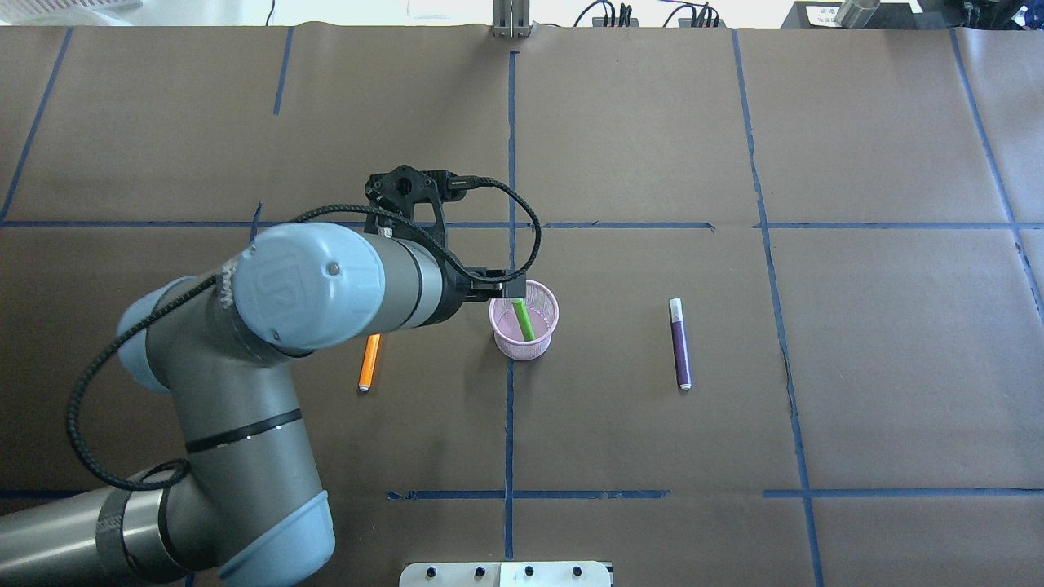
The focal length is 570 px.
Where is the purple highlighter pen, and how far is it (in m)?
(681, 349), 0.817 m
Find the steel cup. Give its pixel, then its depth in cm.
(852, 14), 107.3 cm
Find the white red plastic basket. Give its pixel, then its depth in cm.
(11, 11), 114.1 cm
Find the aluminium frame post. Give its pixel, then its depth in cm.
(510, 18), 99.2 cm
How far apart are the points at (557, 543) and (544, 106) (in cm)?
69.0
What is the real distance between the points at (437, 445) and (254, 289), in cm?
49.4
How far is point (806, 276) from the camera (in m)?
0.865
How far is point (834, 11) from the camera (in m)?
1.107
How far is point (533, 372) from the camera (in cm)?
81.8
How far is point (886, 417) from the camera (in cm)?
79.6
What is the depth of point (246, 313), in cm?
33.7
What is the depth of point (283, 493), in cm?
37.5
